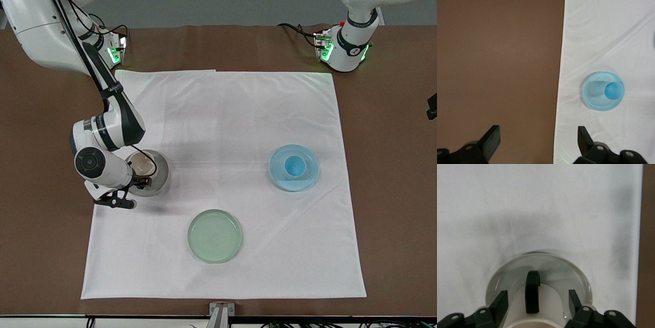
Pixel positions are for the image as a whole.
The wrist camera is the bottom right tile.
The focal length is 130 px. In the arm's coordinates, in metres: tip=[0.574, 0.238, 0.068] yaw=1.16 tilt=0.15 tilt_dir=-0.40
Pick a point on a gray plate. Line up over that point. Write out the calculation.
Gray plate: at (549, 267)
Where the gripper would land: (538, 294)
Offset right in the picture ~ 0.015 m
Offset up in the picture ~ 0.010 m
Picture right, in the arm's axes = (cos(yaw), sin(yaw)) = (cos(1.16), sin(1.16)) = (0.399, 0.917)
Picture up, in the arm's axes = (-sin(yaw), cos(yaw)) = (-0.917, 0.399)
Move = offset right * picture right + offset up * picture up = 0.015 * (0.399, 0.917) + 0.010 * (-0.917, 0.399) = (-0.003, 0.018) m
New position = tip + move = (0.574, 0.238) + (-0.003, 0.018) = (0.571, 0.256) m
Distance to move = sqrt((-0.003)**2 + 0.018**2) = 0.018 m
Lined up already (within 0.02 m)? 0.018 < 0.02, so yes
